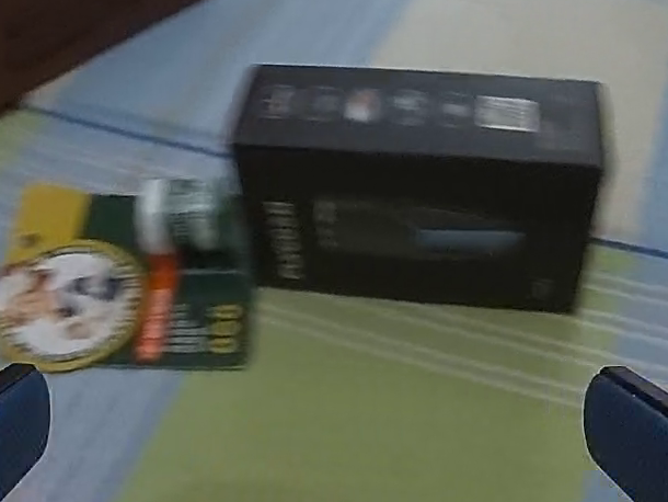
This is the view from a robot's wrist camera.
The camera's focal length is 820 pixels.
1. Is the width of the black carton @ (x=419, y=203) over 100 mm?
No
2. I need the small bottle at the black carton @ (x=419, y=203). Do I move it left or right in the picture?
right
3. Determine whether the green-yellow packet must move left or right to become horizontally centred in the image.
right
